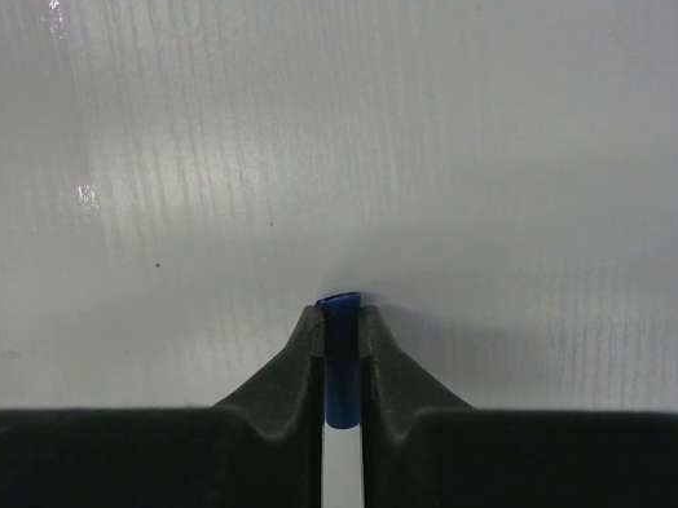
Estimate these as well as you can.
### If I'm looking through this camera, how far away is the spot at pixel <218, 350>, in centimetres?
16.2 cm

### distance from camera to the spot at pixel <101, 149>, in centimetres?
15.3 cm

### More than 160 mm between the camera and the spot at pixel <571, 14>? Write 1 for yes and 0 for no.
0

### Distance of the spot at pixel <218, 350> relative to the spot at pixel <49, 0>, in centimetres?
11.3 cm

